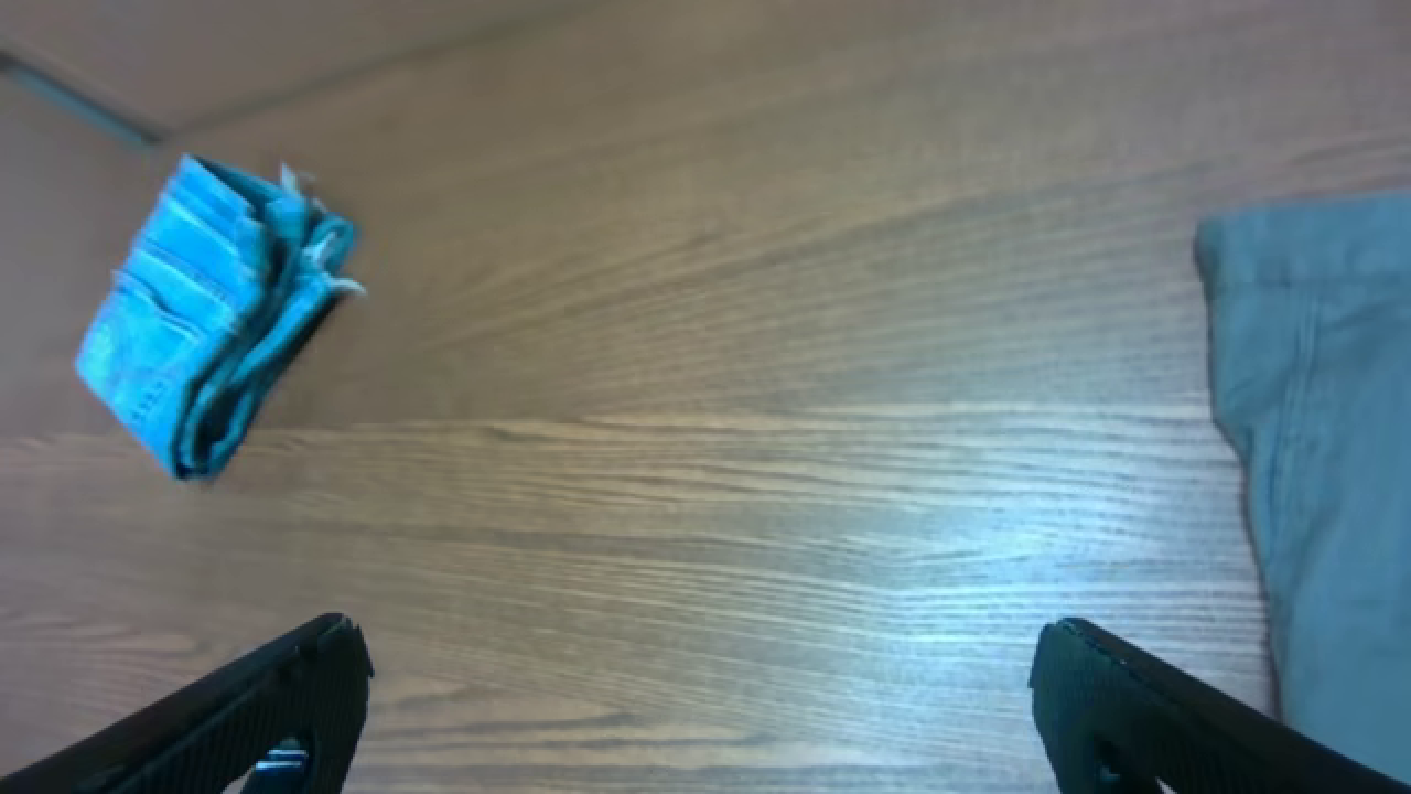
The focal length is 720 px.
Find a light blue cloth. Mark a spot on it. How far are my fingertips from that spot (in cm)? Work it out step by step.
Where the fingertips would meet: at (697, 657), depth ~ 9.5 cm
Light blue cloth: at (228, 285), depth ~ 58.7 cm
Ahead = object depth - fingertip depth = 58.7 - 9.5 = 49.2 cm
Right of the fingertips ~ -39.0 cm
Down from the fingertips ~ -12.5 cm
Total distance = sqrt(ahead**2 + right**2 + down**2) = sqrt(49.2**2 + (-39.0)**2 + (-12.5)**2) = 64.0 cm
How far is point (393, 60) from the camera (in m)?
0.694
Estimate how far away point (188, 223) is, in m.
0.605
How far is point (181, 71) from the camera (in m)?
0.752
